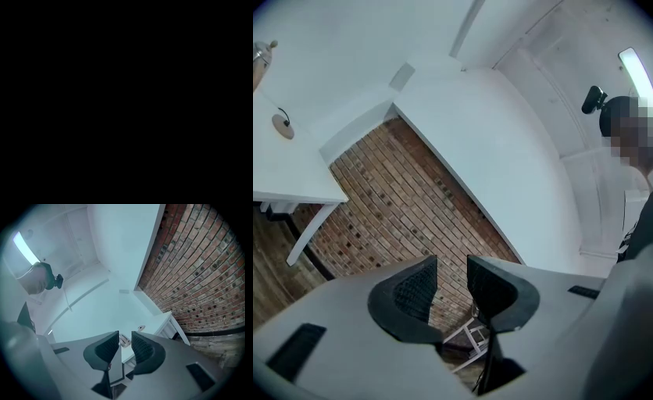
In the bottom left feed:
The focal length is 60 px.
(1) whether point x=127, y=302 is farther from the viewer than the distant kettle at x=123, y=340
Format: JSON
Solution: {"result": true}
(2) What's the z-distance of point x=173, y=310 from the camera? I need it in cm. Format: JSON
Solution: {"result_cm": 72.2}
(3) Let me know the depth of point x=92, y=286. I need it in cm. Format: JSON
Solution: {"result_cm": 123.3}
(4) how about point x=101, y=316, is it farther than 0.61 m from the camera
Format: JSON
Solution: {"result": true}
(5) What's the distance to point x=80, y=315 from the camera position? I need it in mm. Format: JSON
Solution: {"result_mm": 1046}
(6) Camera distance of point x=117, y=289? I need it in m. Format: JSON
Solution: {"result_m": 1.254}
